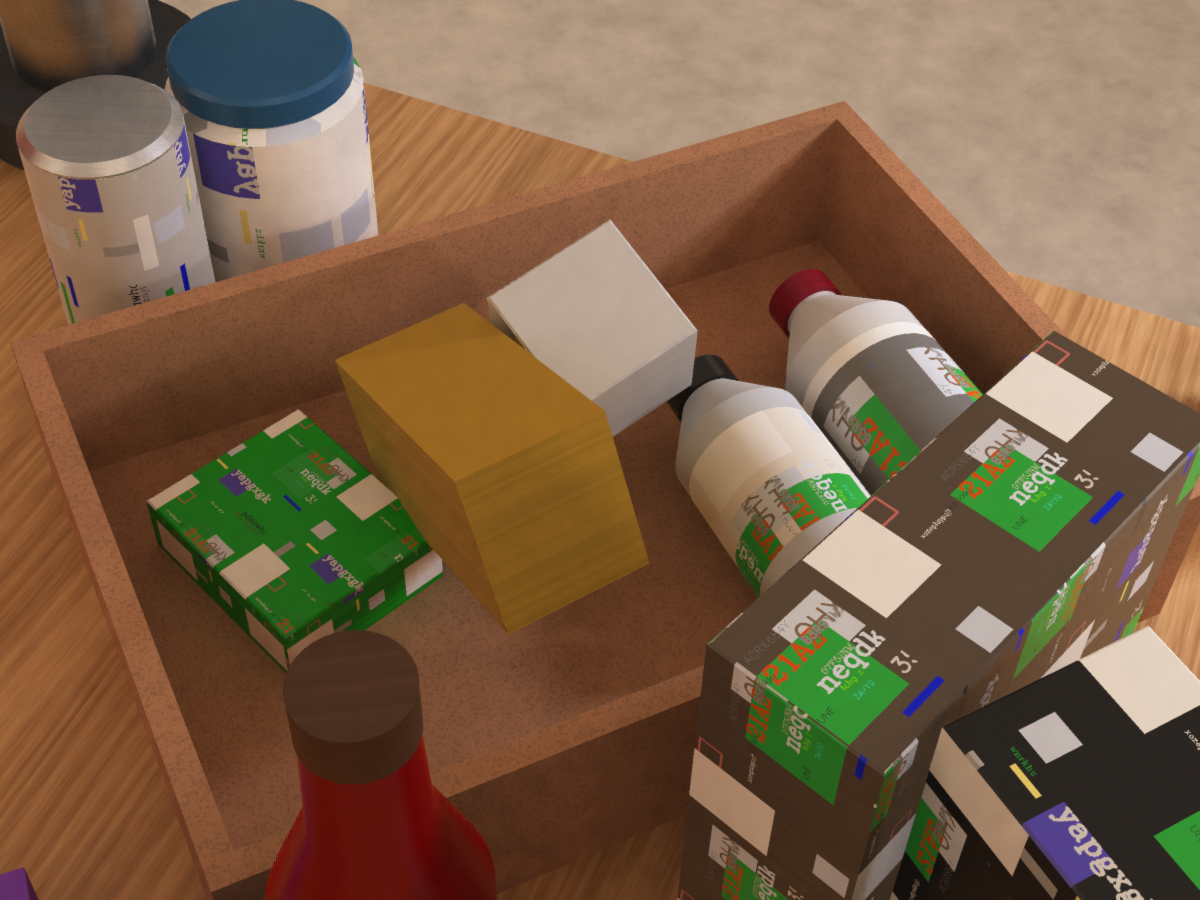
Question: I'd like the distance from the camera to the box at column 294, row 538.
A: 42 centimeters
B: 67 centimeters
Answer: B

Question: What's the depth to the bottle at column 759, row 471?
A: 8 centimeters
B: 17 centimeters
C: 33 centimeters
D: 66 centimeters
Answer: D

Question: Please identify which of the jar at column 273, row 132 and the block at column 495, row 464 is nearest the camera.
A: the block
B: the jar
Answer: A

Question: Which is closer to the camera if you compare the point at column 45, row 893 and the point at column 746, row 112?
A: the point at column 45, row 893
B: the point at column 746, row 112
Answer: A

Question: What distance separates the point at column 499, row 879 from the camera?
A: 60 centimeters
B: 91 centimeters
Answer: A

Question: How far does the jar at column 273, row 132 sit from the point at column 349, row 573?
A: 35 centimeters
B: 20 centimeters
C: 62 centimeters
Answer: B

Question: How far from the camera would you say the point at column 1074, row 27 is?
A: 385 centimeters
B: 209 centimeters
Answer: B

